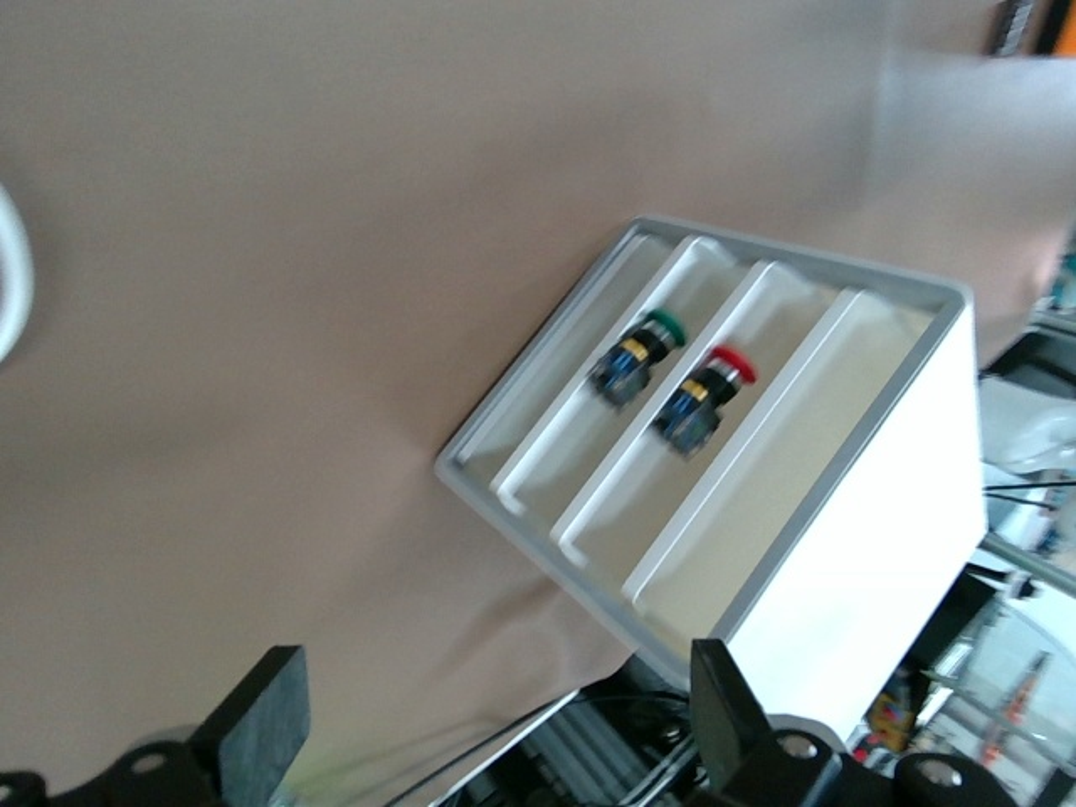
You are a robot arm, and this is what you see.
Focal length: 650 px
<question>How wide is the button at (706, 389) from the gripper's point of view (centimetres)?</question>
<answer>3.3 centimetres.</answer>
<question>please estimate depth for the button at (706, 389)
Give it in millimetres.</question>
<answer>448 millimetres.</answer>
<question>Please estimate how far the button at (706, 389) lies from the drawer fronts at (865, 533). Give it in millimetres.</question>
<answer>135 millimetres.</answer>
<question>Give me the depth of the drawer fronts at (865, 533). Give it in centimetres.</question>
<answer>40.7 centimetres.</answer>
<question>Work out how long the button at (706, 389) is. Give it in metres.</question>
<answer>0.080 metres.</answer>
